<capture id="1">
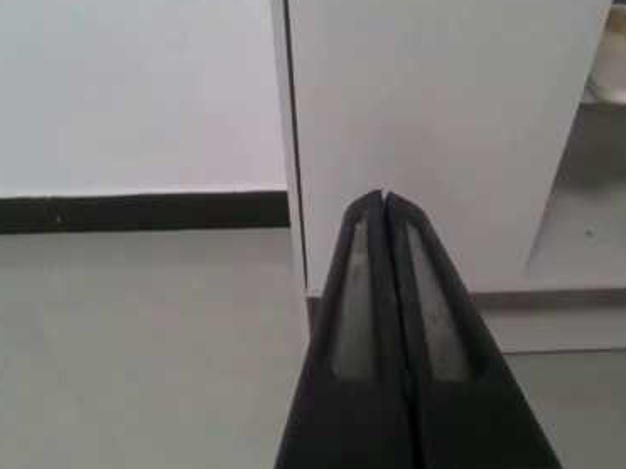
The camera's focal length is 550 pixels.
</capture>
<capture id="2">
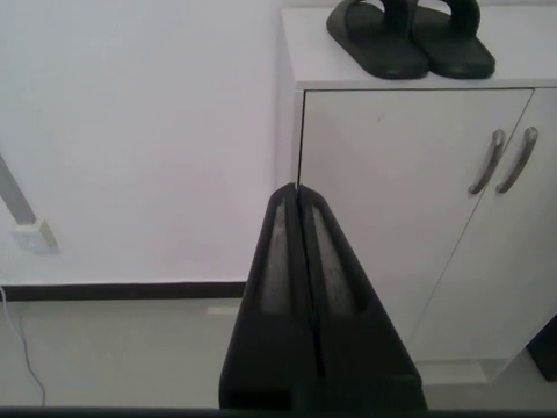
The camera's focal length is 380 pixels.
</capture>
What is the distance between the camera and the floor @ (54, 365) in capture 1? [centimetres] 80.2
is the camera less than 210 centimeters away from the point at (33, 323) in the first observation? yes
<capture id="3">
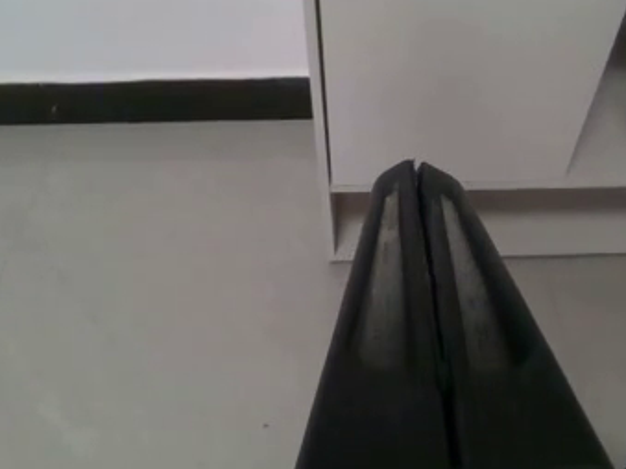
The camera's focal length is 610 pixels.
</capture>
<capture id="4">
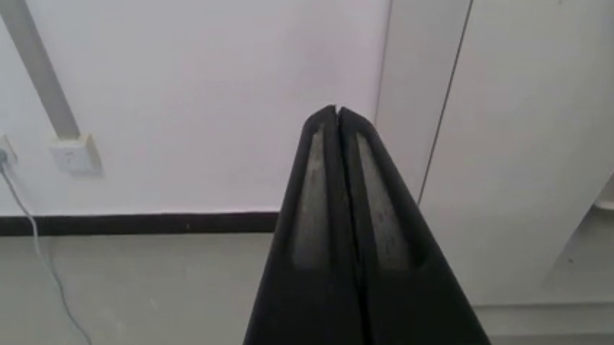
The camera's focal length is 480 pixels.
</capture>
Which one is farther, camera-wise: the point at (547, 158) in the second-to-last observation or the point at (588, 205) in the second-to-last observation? point at (588, 205) in the second-to-last observation
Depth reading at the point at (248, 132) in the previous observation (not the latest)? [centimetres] 94.4
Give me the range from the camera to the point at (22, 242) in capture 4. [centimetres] 113.6
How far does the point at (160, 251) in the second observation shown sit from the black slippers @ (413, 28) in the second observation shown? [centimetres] 80.0
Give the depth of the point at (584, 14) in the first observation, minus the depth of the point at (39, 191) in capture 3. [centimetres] -45.7
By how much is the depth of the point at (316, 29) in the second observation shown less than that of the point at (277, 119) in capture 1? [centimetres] 28.0
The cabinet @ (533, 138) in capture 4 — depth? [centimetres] 61.2
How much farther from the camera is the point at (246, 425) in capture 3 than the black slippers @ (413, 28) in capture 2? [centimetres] 18.7
